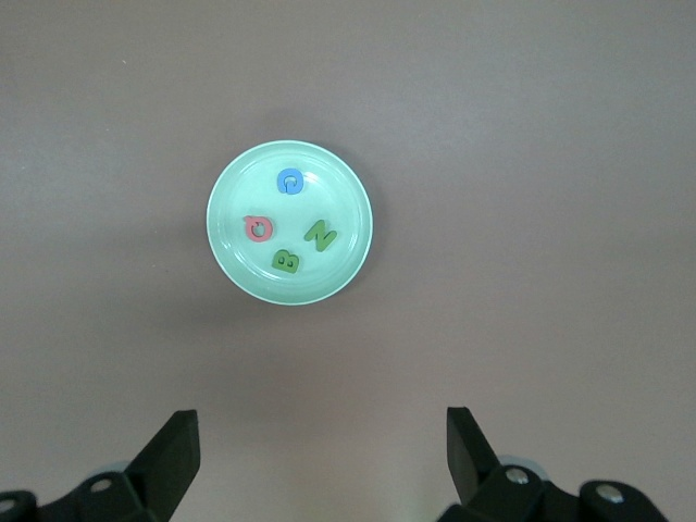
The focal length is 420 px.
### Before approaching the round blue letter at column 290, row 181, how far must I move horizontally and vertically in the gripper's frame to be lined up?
Move the gripper 6 centimetres to the left and 12 centimetres up.

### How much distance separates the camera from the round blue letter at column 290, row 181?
Its depth is about 51 centimetres.

